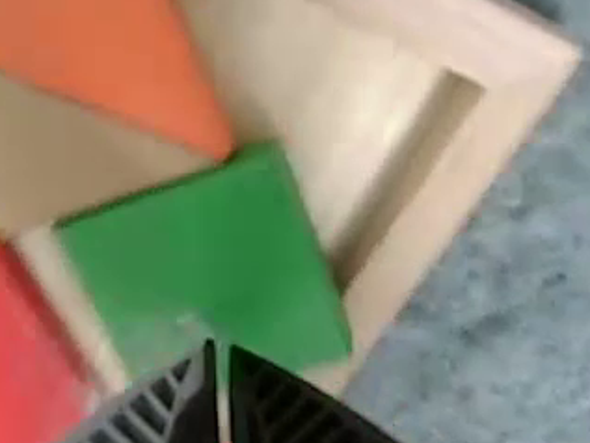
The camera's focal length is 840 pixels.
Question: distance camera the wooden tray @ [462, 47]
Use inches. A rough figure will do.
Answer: 4 in

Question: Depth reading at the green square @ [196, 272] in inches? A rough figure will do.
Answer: 5 in

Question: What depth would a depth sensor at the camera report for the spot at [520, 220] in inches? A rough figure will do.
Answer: 5 in

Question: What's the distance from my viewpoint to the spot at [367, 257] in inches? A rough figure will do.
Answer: 5 in

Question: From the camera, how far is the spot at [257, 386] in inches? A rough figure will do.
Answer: 5 in

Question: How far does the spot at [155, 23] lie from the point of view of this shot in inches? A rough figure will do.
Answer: 4 in

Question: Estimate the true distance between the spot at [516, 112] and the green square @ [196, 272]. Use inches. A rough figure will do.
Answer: 2 in

